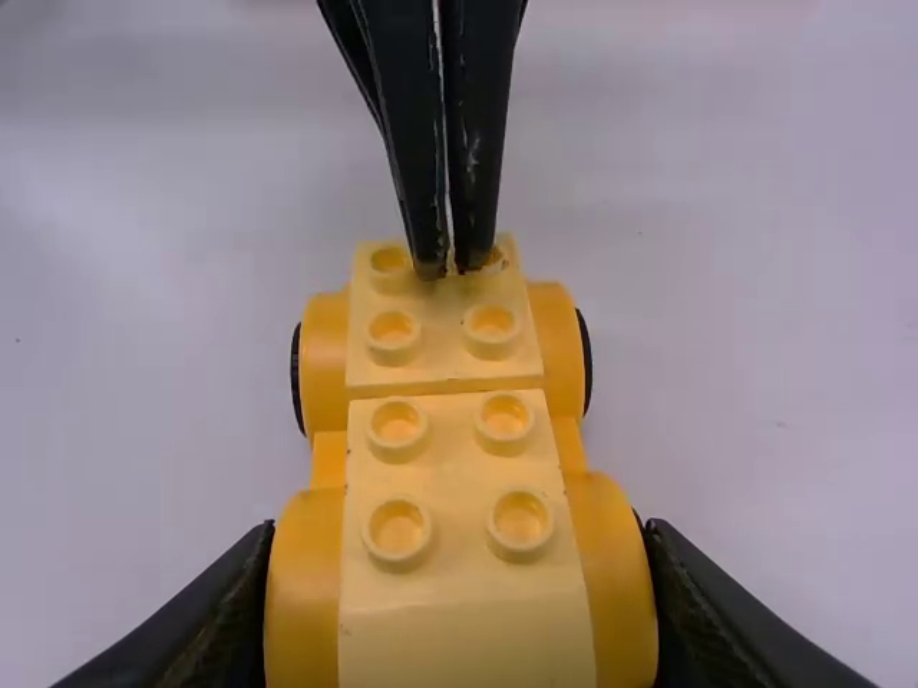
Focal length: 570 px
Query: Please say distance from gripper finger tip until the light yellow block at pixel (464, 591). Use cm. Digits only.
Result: 1.9
